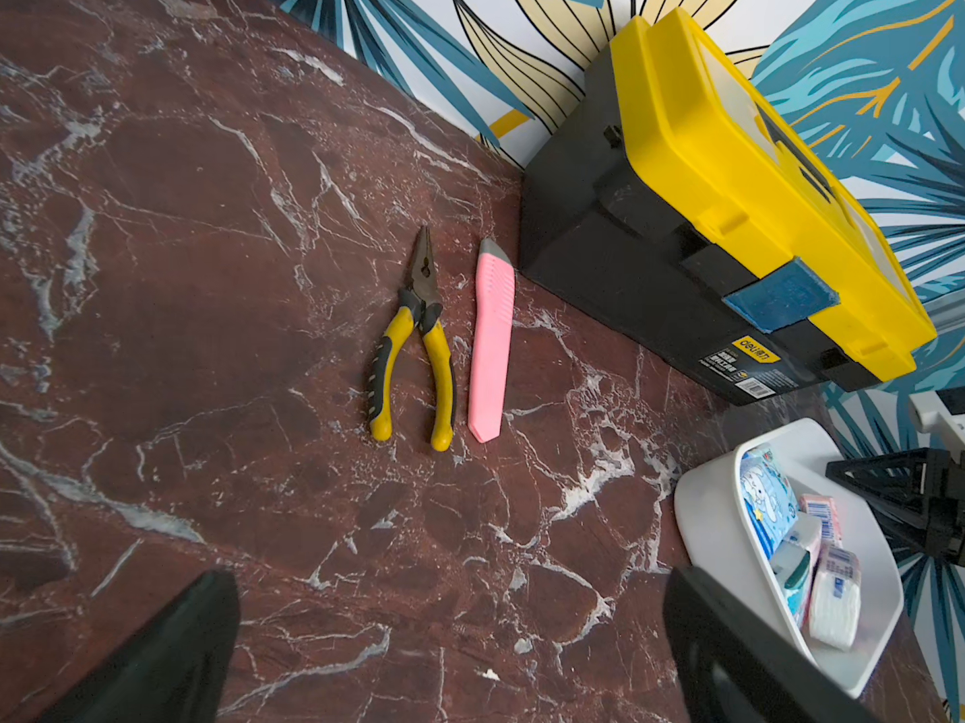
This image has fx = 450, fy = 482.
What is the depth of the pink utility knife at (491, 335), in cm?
35.1
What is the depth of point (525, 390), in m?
0.343
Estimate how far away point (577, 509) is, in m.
0.321
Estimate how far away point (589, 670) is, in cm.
27.4
